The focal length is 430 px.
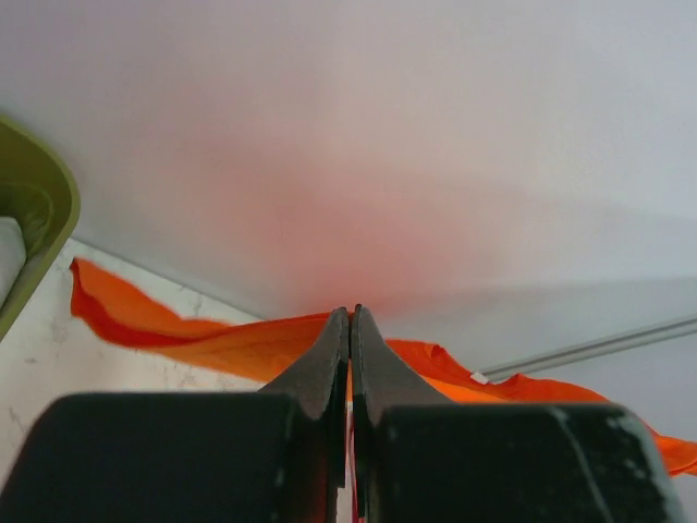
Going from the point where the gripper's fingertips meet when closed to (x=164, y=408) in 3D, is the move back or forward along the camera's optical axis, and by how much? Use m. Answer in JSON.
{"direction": "back", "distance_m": 0.116}

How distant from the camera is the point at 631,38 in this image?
0.360 m

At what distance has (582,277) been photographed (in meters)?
0.691

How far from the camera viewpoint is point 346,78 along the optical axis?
390 millimetres

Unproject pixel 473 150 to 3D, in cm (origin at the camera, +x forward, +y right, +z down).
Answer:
(46.4, 12.9, -12.2)

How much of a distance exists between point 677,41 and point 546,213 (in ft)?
0.753

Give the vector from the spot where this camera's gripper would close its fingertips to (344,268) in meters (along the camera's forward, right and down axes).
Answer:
(0.510, -0.014, -0.010)

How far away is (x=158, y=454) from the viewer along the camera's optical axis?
0.031 metres

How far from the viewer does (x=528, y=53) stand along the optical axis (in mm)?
371

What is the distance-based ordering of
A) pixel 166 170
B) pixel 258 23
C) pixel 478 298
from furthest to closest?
pixel 478 298 → pixel 166 170 → pixel 258 23

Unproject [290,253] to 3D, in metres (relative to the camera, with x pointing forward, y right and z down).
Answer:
(0.623, -0.094, -0.014)

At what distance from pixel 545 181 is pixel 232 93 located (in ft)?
1.191

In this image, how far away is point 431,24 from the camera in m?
0.349

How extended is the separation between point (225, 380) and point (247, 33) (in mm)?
519

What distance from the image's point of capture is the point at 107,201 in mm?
522

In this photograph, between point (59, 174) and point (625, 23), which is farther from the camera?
point (59, 174)

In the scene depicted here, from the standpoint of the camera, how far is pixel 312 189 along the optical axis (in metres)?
0.512

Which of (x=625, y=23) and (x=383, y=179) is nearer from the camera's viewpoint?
(x=625, y=23)

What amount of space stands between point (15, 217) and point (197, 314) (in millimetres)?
285

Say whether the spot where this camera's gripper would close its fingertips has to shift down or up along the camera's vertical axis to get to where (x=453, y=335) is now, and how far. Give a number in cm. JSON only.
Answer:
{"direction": "down", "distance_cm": 12.8}

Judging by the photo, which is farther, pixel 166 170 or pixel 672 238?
pixel 672 238

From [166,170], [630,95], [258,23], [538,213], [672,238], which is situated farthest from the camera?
[672,238]

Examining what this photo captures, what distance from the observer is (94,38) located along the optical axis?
0.355 meters

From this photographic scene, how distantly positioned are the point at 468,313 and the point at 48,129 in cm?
67.7

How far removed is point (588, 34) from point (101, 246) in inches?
24.91

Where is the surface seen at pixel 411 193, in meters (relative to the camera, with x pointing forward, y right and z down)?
(0.520, 0.068, -0.085)

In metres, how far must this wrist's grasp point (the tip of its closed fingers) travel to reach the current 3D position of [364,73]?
0.304
